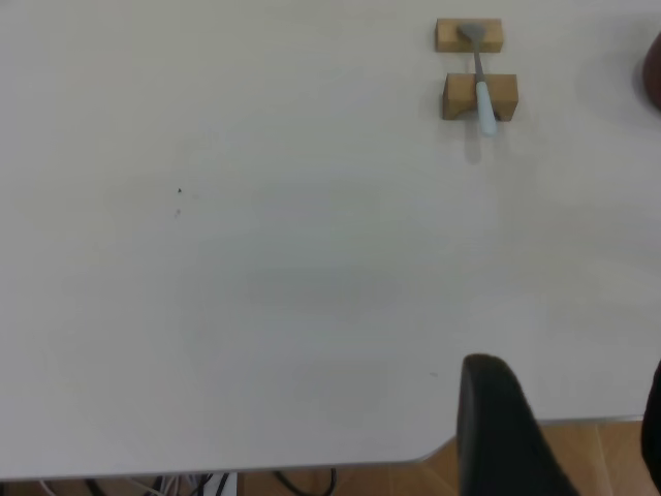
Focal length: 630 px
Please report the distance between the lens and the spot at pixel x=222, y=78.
618 millimetres
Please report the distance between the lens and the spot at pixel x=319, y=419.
469 millimetres
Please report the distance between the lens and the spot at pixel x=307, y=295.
513 millimetres
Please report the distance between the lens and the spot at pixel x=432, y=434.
462 millimetres
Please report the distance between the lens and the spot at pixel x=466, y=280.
516 millimetres
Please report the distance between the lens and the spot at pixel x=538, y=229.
536 millimetres
